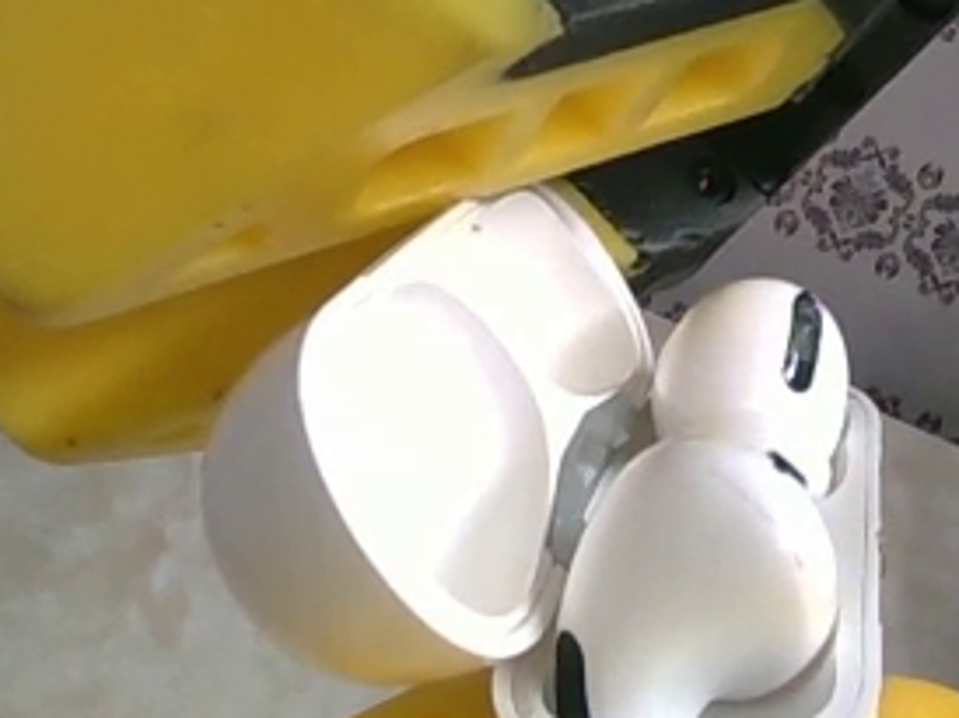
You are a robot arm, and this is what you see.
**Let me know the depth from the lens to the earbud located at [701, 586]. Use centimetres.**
Approx. 7 centimetres

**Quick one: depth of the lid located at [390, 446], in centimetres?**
Approx. 7 centimetres

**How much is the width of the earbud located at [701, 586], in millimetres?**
Approx. 14 millimetres

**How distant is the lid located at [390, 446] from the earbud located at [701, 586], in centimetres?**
Approx. 2 centimetres

